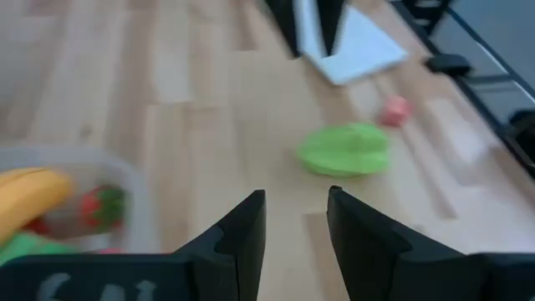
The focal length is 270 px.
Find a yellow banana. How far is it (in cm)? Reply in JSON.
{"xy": [36, 188], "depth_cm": 16.8}
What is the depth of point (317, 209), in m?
0.231
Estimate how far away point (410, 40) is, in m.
0.382
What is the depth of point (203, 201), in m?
0.230
